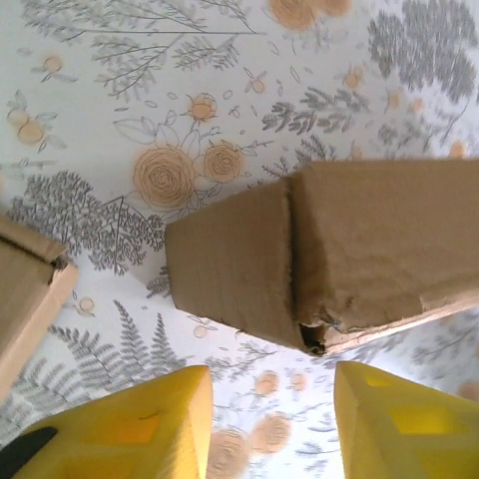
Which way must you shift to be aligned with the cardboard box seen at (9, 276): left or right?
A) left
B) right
A)
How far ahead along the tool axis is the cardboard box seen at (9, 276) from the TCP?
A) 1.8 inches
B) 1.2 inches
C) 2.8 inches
C)
